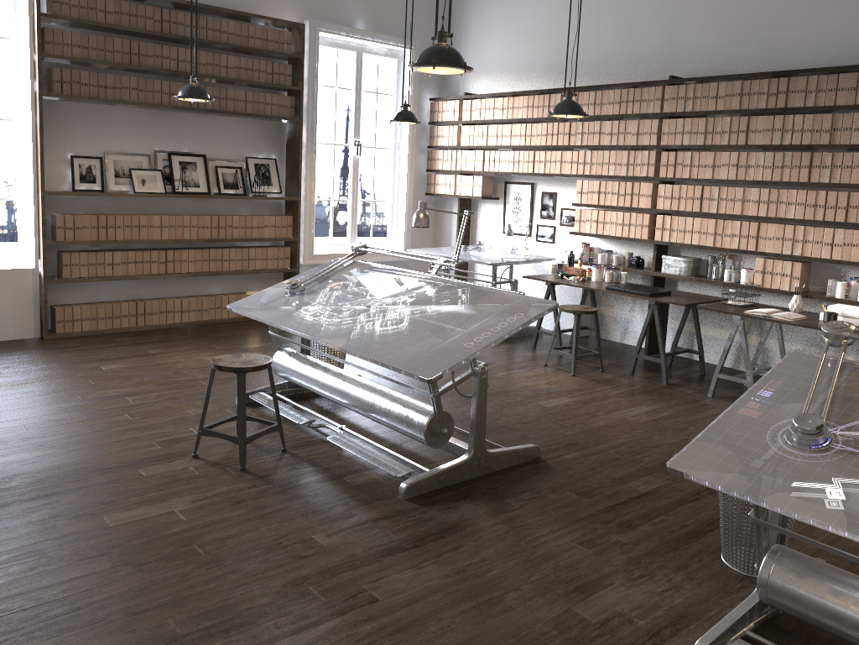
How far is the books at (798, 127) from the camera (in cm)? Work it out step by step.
Edge pixels: (799, 114), (796, 144)
True span: about 22.8 cm
Span in pixels = sqrt((799 - 796)^2 + (144 - 114)^2) = 30 px
Focal length: about 740 px
Depth = focal length * true span / span in pixels = 740 * 22.8 / 30 = 562.4 cm
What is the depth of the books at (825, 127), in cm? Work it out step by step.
Edge pixels: (829, 113), (822, 144)
True span: about 23.2 cm
Span in pixels = sqrt((829 - 822)^2 + (144 - 113)^2) = 32 px
Depth = focal length * true span / span in pixels = 740 * 23.2 / 32 = 536.5 cm
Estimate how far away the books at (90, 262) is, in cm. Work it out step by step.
Edge pixels: (89, 251), (90, 277)
True span: about 23.1 cm
Span in pixels = sqrt((90 - 89)^2 + (277 - 251)^2) = 26 px
Depth = focal length * true span / span in pixels = 740 * 23.1 / 26 = 657.5 cm
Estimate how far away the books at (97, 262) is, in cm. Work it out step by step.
Edge pixels: (97, 251), (97, 277)
True span: about 23.4 cm
Span in pixels = 277 - 251 = 26 px
Depth = focal length * true span / span in pixels = 740 * 23.4 / 26 = 666.0 cm
